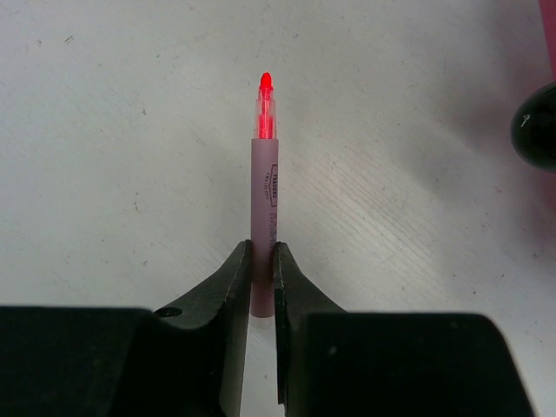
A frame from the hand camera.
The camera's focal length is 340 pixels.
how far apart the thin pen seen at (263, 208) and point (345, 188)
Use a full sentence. The distance separating the thin pen seen at (263, 208) and point (345, 188) is roughly 7.0 centimeters.
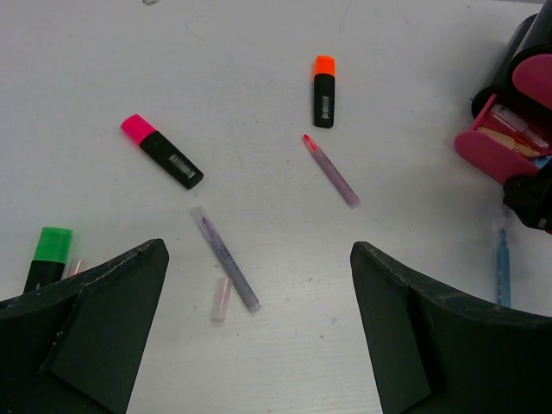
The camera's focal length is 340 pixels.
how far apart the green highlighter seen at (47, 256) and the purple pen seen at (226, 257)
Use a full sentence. The distance separating the green highlighter seen at (47, 256) and the purple pen seen at (226, 257) is roughly 16.1 centimeters.
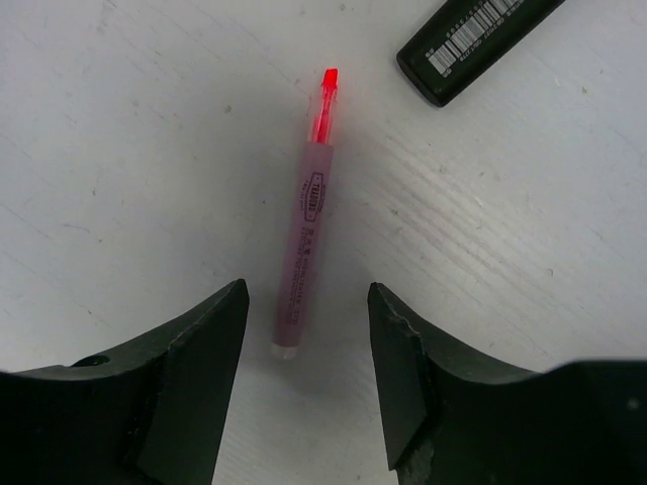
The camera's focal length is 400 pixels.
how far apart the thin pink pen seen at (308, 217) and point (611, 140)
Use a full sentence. The distance separating the thin pink pen seen at (308, 217) and point (611, 140) is roughly 11.1 centimeters.
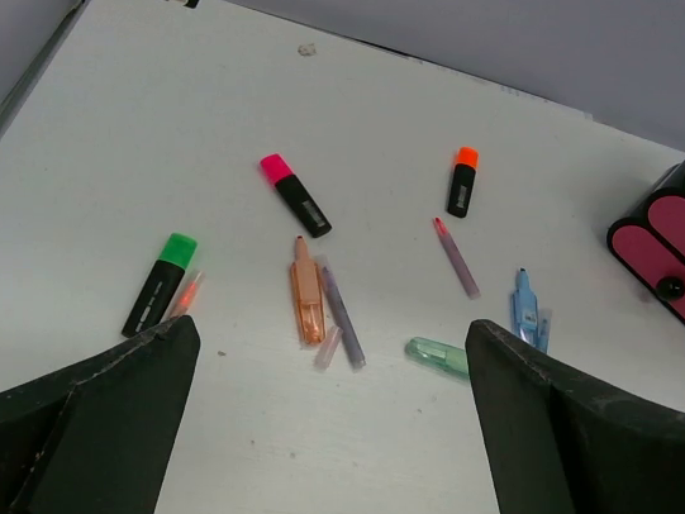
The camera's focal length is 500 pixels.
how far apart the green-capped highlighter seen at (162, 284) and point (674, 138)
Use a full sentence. The distance separating the green-capped highlighter seen at (162, 284) and point (674, 138) is roughly 87.0 centimeters.
